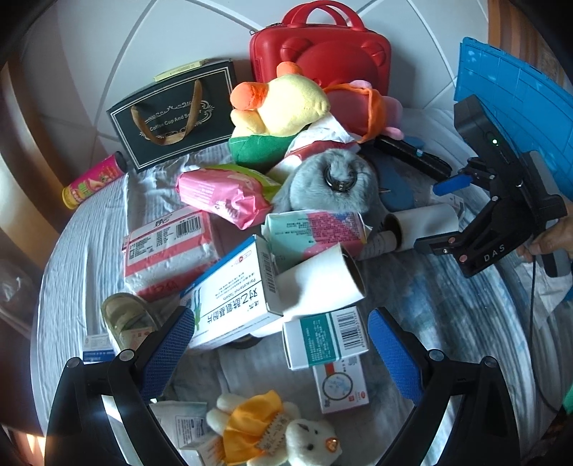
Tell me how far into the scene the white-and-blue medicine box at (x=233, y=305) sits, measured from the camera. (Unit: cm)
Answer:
around 15.8 cm
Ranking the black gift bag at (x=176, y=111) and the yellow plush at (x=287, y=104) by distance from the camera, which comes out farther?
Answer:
the black gift bag
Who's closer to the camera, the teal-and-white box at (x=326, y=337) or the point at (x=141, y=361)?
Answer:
the point at (x=141, y=361)
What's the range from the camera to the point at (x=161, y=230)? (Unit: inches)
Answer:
around 9.0 in
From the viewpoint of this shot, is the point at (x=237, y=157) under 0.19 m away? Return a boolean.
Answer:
false
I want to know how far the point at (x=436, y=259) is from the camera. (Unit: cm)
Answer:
around 22.6 cm
